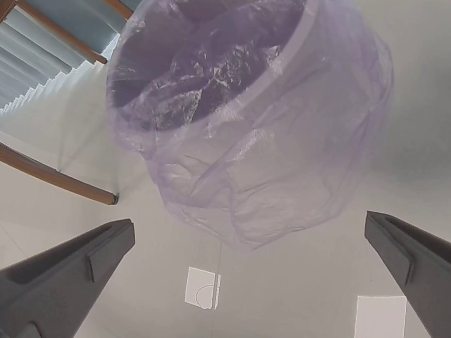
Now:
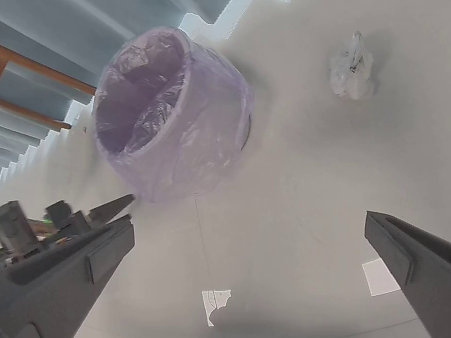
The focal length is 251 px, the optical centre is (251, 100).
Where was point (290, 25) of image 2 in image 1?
[411, 4]
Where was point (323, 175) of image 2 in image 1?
[423, 216]
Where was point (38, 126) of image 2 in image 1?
[71, 52]
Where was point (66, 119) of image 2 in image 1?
[104, 52]
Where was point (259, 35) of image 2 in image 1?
[367, 6]
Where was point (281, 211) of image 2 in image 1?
[347, 250]
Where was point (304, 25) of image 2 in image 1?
[431, 8]
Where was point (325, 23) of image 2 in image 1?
out of view
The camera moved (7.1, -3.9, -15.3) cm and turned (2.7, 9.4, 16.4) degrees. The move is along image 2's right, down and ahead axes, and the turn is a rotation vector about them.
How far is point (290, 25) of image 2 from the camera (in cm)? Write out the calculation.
Same point in image 1: (411, 4)
Lens distortion: too large to triangulate
Estimated depth ≈ 59.4 cm
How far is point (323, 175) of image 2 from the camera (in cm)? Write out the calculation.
Same point in image 1: (423, 216)
Lens distortion: too large to triangulate
Estimated depth ≈ 43.5 cm
